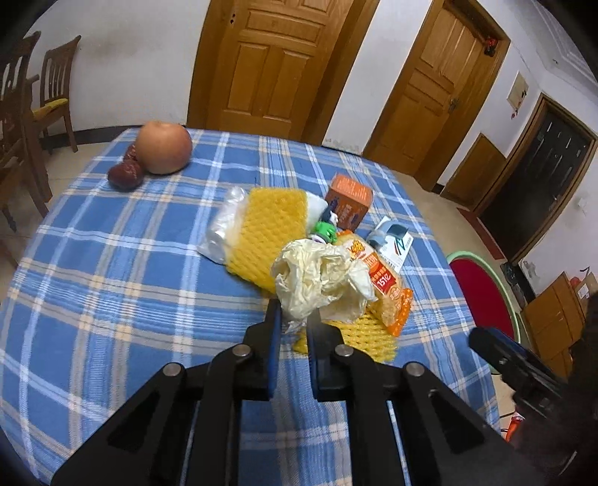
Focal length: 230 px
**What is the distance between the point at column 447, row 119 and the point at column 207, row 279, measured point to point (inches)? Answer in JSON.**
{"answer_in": 99}

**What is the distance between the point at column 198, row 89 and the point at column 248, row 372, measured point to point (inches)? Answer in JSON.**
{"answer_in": 65}

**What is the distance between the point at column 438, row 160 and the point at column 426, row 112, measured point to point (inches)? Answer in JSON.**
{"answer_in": 20}

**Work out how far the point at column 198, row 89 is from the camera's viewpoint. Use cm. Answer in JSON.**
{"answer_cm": 114}

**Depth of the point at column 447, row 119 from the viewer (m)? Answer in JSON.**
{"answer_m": 1.64}

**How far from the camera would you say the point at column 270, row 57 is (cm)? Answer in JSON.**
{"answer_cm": 119}

